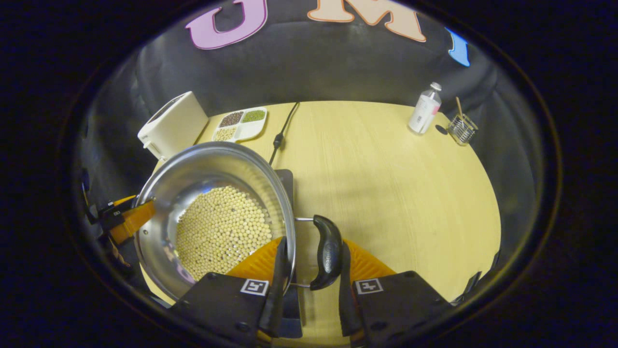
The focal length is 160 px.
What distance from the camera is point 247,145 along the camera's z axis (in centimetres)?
35.5

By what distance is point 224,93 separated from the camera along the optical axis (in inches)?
14.89

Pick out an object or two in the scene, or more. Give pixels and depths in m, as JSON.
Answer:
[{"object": "bottle", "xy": [424, 108], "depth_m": 0.290}]

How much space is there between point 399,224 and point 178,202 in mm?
409

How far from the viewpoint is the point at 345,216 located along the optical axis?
10.30 inches

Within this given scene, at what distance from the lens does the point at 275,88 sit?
40.0cm

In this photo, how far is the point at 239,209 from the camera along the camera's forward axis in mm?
209

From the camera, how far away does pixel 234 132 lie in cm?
36.1

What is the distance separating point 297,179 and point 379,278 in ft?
0.846

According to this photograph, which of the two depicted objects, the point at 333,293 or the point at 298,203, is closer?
the point at 333,293

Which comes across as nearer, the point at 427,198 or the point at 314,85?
the point at 427,198

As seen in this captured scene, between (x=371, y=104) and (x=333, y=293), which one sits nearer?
(x=333, y=293)

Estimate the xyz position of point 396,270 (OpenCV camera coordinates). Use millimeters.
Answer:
(155, 187, 197)

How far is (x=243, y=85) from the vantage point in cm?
36.9

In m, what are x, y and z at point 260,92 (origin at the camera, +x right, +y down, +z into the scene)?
(-0.156, -0.311, 0.405)

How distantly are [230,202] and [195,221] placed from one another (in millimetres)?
81

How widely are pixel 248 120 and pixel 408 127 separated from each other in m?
0.476

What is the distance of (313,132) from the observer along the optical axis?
37.6cm
